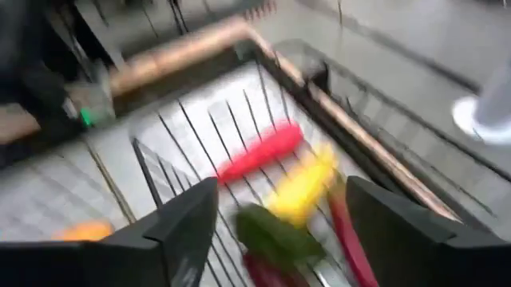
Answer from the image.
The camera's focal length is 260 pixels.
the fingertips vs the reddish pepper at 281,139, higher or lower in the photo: Lower.
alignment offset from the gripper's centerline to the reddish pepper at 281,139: Right: 0.7 inches, down: 2.4 inches.
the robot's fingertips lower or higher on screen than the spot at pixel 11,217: Higher.
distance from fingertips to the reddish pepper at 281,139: 9.6 inches.
